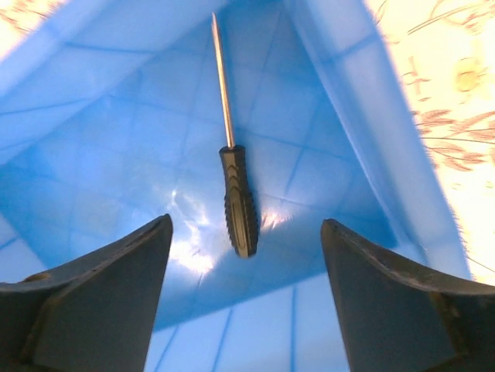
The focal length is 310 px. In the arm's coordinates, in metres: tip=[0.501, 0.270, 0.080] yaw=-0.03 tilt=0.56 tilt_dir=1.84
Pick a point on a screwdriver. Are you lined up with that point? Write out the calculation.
Screwdriver: pixel (241, 218)
Going straight down, the gripper lands at: (261, 188)
Offset right in the image ≈ -0.011 m
Offset up in the image ≈ -0.016 m
Image right, in the arm's axes = (cos(yaw), sin(yaw)) = (cos(-0.03), sin(-0.03)) = (1.000, -0.030)
Image up, in the arm's axes = (-sin(yaw), cos(yaw)) = (0.030, 1.000)
Move = offset right * image right + offset up * image up = -0.011 * (1.000, -0.030) + (-0.016) * (0.030, 1.000) = (-0.011, -0.016) m
Target = tip + move = (0.501, 0.270) + (-0.011, -0.016) = (0.490, 0.254) m
Length of the move = sqrt((-0.011)^2 + (-0.016)^2) = 0.019 m
Lined up (within 0.02 m)? 0.019 < 0.02, so yes
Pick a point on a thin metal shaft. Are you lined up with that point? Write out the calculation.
Thin metal shaft: pixel (230, 142)
Going straight down, the gripper lands at: (261, 188)
Offset right in the image ≈ -0.018 m
Offset up in the image ≈ 0.030 m
Image right, in the arm's axes = (cos(yaw), sin(yaw)) = (cos(-0.03), sin(-0.03)) = (1.000, -0.030)
Image up, in the arm's axes = (-sin(yaw), cos(yaw)) = (0.030, 1.000)
Move = offset right * image right + offset up * image up = -0.018 * (1.000, -0.030) + 0.030 * (0.030, 1.000) = (-0.017, 0.031) m
Target = tip + move = (0.501, 0.270) + (-0.017, 0.031) = (0.484, 0.301) m
Length of the move = sqrt((-0.017)^2 + 0.031^2) = 0.035 m
Lined up (within 0.02 m)? 0.035 >= 0.02, so no
